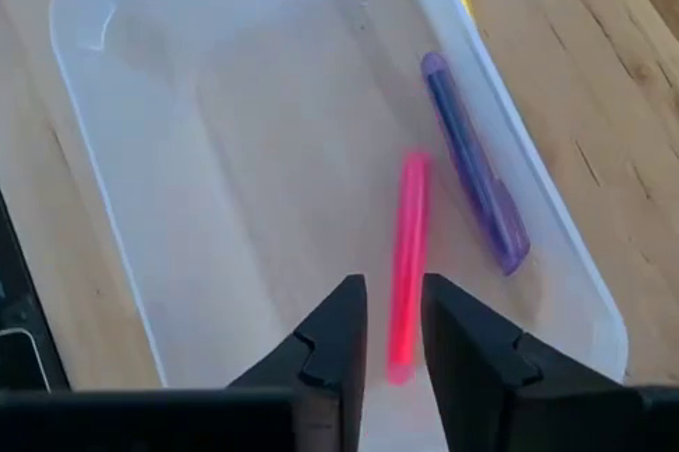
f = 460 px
The red marker at <409, 256> is how far from the camera?

About 17.7 centimeters.

The purple marker at <490, 199> is how far from the camera?

About 17.0 centimeters.

Left or right of the gripper: the red marker at <409, 256>?

Right.

Estimate the sideways and vertical offset of the purple marker at <490, 199> from the gripper's line of sight.

Right by 4.1 centimeters, up by 0.2 centimeters.

